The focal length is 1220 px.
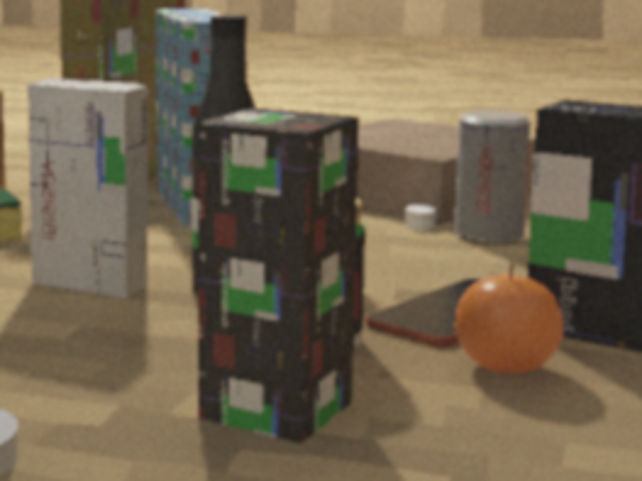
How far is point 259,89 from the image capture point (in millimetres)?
2250

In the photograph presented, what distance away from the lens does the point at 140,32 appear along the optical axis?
4.535 ft

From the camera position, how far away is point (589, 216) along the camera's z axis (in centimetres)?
91.8

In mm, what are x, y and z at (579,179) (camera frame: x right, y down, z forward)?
(185, -45, 915)

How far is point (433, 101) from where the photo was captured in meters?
2.130

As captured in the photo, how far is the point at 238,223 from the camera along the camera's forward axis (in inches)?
28.52

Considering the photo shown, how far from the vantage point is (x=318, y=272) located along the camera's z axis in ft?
2.396

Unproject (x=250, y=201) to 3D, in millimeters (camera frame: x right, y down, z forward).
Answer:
(-41, -23, 718)

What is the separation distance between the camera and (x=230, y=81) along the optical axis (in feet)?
3.193

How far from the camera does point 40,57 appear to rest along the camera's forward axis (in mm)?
2723

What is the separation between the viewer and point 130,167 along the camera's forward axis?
97.9 centimetres

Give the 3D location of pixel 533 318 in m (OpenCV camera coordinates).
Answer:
(0.138, 0.051, 0.838)
